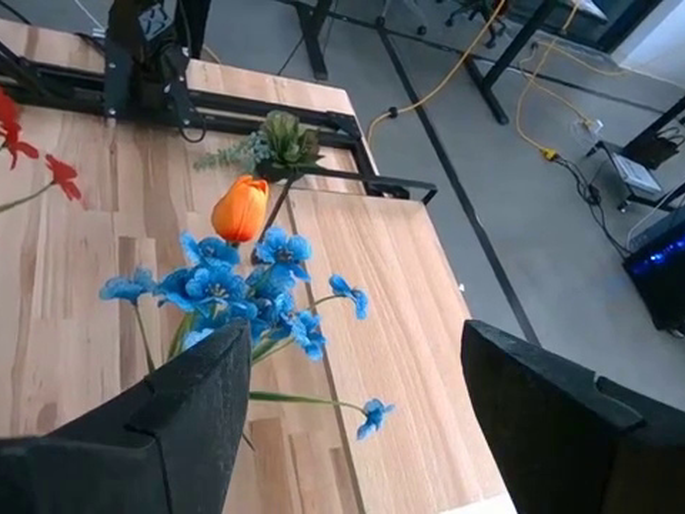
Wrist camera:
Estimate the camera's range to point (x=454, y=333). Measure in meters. It's 0.519 m away.
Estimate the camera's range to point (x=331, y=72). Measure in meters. It's 2.696 m away.
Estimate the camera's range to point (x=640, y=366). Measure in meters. It's 2.328 m away.
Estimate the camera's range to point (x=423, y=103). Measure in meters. It's 2.931 m away.
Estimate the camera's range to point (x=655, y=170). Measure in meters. It's 3.527 m away.
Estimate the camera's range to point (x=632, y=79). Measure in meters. It's 4.947 m away.
